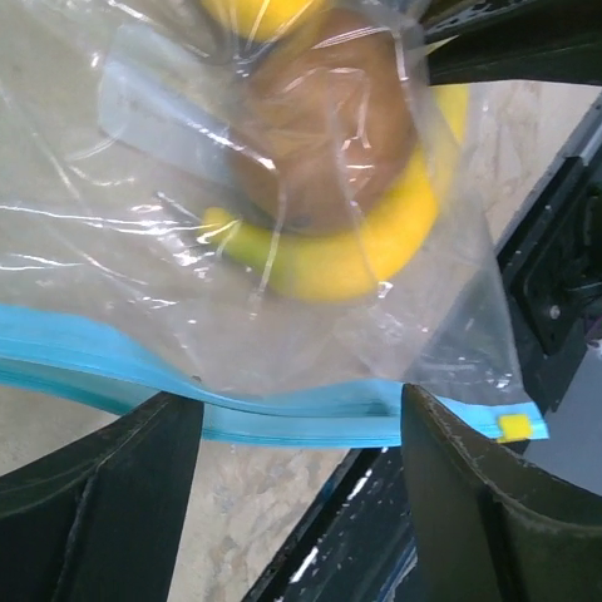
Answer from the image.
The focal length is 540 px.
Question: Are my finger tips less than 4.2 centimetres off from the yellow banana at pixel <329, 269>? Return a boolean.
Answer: false

